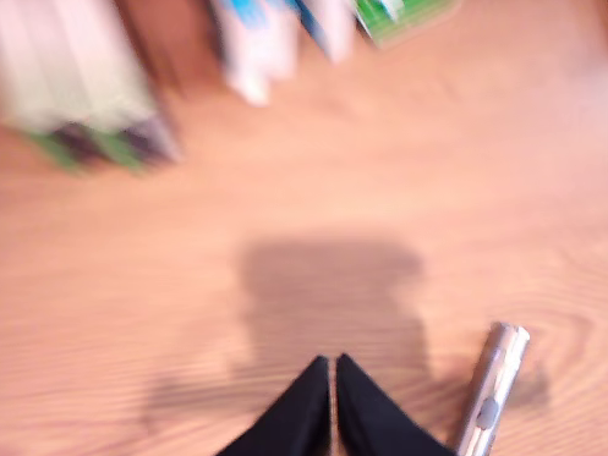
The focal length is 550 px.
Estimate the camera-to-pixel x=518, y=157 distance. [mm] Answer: 339
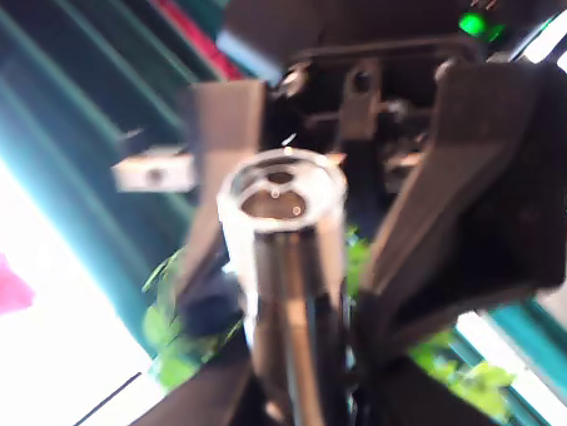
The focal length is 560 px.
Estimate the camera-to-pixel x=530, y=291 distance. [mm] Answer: 149
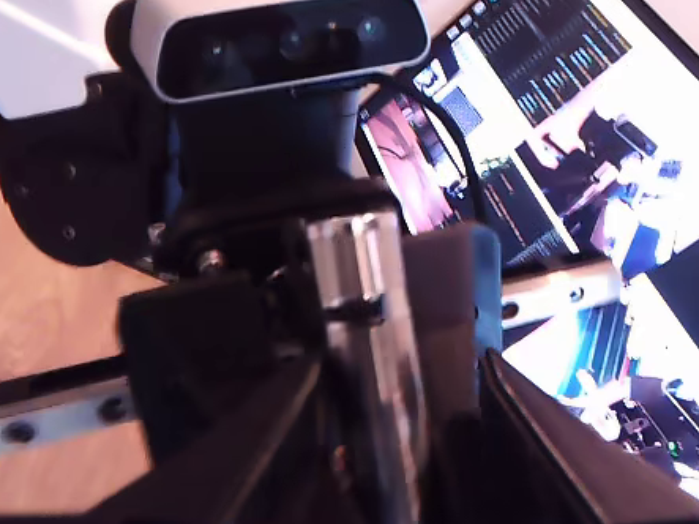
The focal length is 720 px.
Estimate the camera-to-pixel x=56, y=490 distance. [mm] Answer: 521
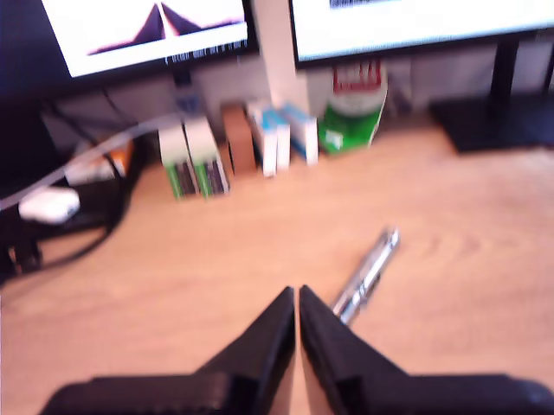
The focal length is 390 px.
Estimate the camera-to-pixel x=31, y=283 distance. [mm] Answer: 367
